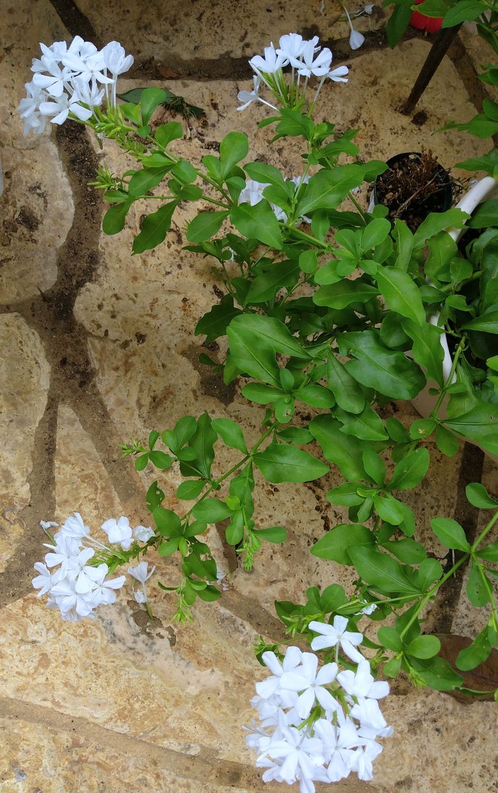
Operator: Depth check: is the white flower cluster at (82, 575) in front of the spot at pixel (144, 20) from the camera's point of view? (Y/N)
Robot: Y.
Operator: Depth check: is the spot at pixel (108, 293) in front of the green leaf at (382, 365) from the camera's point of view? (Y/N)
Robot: N.
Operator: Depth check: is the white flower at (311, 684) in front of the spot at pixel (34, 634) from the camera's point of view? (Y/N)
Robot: Y.
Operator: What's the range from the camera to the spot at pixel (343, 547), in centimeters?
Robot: Roughly 60.0 centimeters from the viewpoint.
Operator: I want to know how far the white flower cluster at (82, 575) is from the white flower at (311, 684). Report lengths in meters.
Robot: approx 0.163 meters
